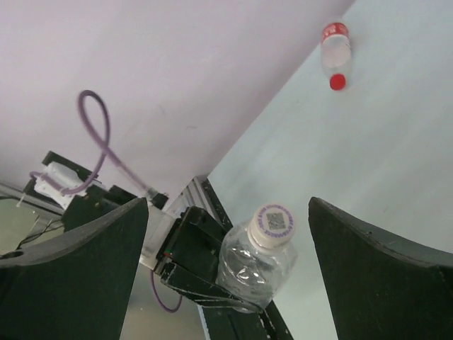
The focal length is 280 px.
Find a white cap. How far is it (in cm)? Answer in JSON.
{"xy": [271, 229], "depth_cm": 19.0}
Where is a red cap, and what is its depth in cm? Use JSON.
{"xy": [337, 79], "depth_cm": 57.8}
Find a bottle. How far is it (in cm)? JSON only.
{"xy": [258, 255], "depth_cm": 20.7}
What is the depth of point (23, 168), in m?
0.72
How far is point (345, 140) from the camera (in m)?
0.53
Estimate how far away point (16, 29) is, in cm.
58.5
